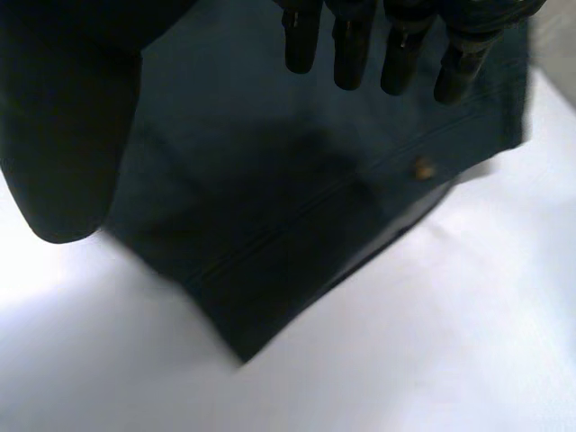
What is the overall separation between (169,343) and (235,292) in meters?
0.041

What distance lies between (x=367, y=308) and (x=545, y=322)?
0.169 meters

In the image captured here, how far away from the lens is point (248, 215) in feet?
0.691

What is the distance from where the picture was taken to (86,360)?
145 millimetres

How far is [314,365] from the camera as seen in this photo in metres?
0.181

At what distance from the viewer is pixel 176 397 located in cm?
15.1

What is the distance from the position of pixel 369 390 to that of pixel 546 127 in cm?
48.8

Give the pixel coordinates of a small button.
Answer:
(420, 167)

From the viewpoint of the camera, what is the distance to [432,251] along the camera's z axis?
25.9 centimetres

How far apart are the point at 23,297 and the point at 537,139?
54.3 cm

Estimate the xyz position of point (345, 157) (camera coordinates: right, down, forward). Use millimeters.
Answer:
(44, -41, 259)

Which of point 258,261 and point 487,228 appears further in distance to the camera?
point 487,228

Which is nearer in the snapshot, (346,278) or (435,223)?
(346,278)

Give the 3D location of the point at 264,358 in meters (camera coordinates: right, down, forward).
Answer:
(-0.010, 0.071, 0.173)

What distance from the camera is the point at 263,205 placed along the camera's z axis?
22.1 centimetres

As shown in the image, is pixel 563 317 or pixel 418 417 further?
pixel 563 317

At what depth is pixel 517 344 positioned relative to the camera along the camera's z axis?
0.816 feet

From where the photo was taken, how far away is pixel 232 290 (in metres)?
0.187
